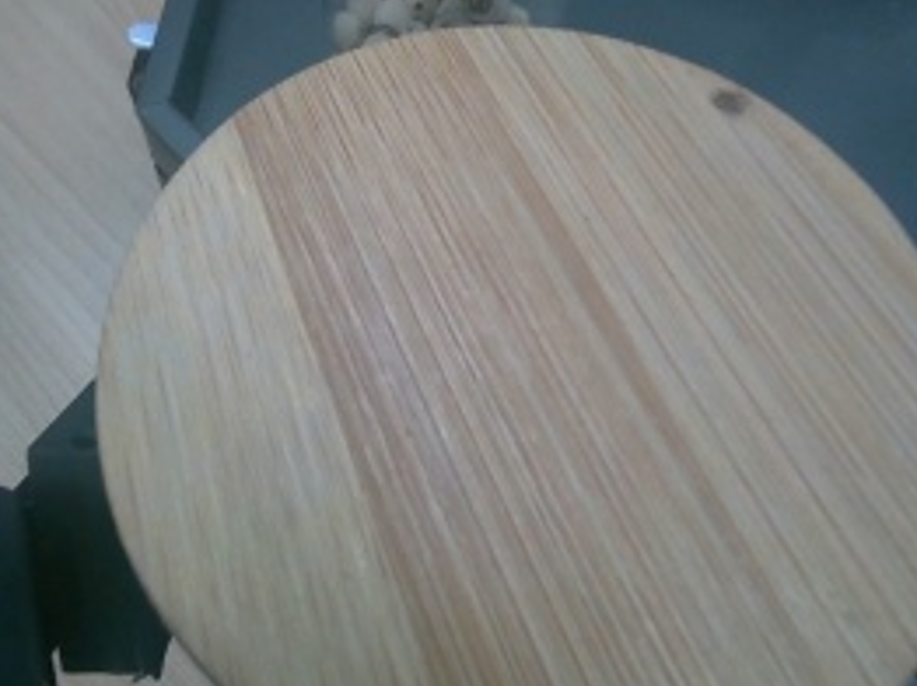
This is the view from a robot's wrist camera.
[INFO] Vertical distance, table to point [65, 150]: 0.0 centimetres
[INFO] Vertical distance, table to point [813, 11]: 11.3 centimetres
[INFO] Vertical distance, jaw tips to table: 18.1 centimetres
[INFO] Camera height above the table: 28.0 centimetres
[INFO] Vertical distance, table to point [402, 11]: 17.1 centimetres
